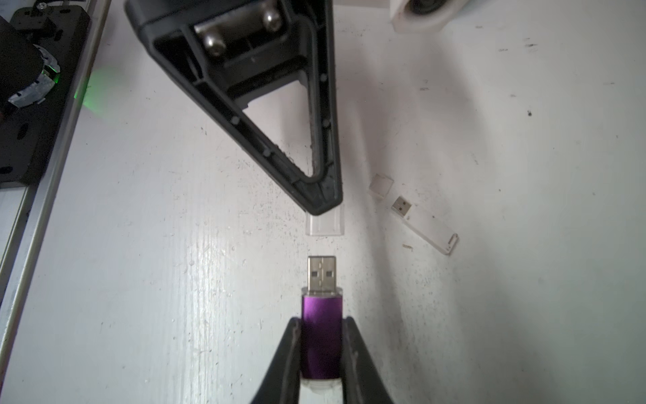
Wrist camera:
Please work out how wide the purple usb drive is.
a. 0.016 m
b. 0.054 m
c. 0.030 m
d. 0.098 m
a.
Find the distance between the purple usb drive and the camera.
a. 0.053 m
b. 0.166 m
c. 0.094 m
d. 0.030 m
c.
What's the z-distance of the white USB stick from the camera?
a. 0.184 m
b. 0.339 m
a.
